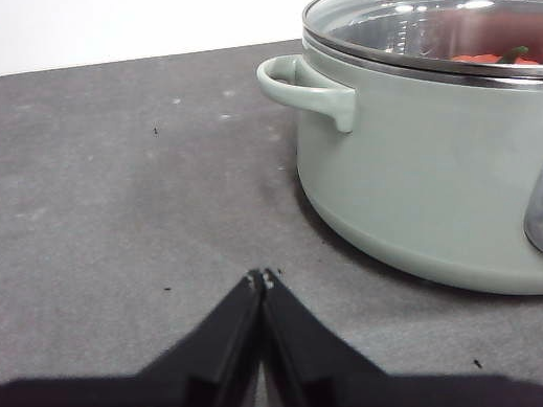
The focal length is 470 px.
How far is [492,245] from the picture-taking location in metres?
0.243

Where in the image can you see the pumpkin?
(488, 57)

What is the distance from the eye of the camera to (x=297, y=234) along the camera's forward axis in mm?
345

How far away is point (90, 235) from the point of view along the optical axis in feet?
1.175

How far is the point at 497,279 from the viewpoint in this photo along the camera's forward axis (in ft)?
0.837

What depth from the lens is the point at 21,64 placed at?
71.1 centimetres

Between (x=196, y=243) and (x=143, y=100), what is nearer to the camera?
(x=196, y=243)

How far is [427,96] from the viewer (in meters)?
0.221

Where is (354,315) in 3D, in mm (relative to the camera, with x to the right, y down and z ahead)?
(48, 65, 280)

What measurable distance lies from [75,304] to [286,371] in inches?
9.75

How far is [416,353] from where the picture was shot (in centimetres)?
25.6

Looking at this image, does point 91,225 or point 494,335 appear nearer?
point 494,335

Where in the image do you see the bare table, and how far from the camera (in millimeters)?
(96, 199), 401 millimeters

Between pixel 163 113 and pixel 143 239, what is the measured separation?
9.48 inches

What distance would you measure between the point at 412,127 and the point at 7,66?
68.8cm

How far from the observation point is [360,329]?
27.1 cm

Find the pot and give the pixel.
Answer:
[442, 177]

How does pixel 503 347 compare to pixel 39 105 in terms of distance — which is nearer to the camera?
pixel 503 347

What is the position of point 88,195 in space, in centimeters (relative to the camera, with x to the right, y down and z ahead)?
(-15.8, -0.7, 40.7)

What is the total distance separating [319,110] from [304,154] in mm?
70
